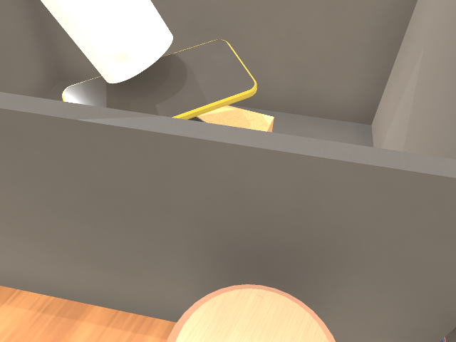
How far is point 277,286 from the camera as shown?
21.1cm

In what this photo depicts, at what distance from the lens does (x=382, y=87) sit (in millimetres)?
392

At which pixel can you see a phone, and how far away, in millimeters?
[174,84], 332 millimeters

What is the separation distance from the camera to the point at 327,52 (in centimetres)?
37.7

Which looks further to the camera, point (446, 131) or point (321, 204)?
point (446, 131)

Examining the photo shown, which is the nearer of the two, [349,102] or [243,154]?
[243,154]

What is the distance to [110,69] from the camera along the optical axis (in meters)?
0.304

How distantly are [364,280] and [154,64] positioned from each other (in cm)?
25.0

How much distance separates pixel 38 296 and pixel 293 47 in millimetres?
304

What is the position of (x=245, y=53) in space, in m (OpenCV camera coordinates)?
(0.017, -0.117, 0.395)

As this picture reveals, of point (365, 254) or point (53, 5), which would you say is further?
point (53, 5)

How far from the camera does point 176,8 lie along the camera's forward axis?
37.6cm

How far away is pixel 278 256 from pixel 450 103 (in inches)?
5.48

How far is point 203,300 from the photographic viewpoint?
0.510ft

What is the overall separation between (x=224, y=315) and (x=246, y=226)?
43 millimetres

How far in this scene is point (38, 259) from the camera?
0.244m

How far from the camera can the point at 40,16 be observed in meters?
0.410

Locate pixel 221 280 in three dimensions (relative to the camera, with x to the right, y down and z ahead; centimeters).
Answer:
(-0.4, 6.0, 21.8)
